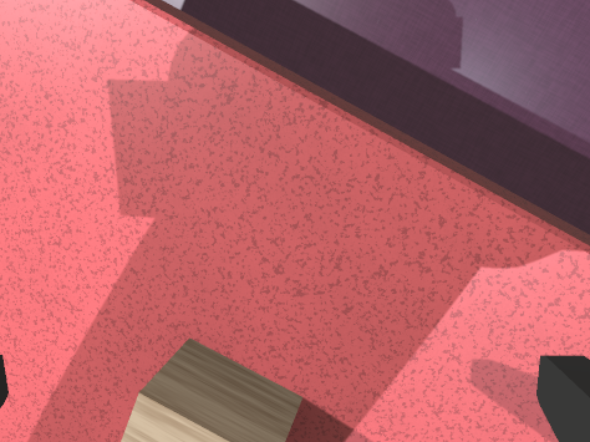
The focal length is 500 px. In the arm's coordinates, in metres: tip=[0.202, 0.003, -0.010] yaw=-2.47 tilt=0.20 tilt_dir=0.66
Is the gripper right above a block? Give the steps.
Block: at (210, 420)
Going straight down, the gripper lands at: (349, 227)
Error right in the picture ≈ -0.040 m
Error up in the picture ≈ -0.059 m
Picture right, in the arm's axes = (cos(yaw), sin(yaw)) = (cos(-2.47), sin(-2.47)) = (-0.783, -0.622)
Picture up, in the arm's axes = (-sin(yaw), cos(yaw)) = (0.622, -0.783)
Move = error right × picture right + error up × picture up = -0.040 × (-0.783, -0.622) + (-0.059) × (0.622, -0.783) = (-0.005, 0.071) m
Target = tip + move = (0.202, 0.003) + (-0.005, 0.071) = (0.197, 0.074) m
Distance to move = √((-0.005)² + 0.071²) = 0.071 m
Lined up (within 0.02 m)? 0.071 ≥ 0.02, so no
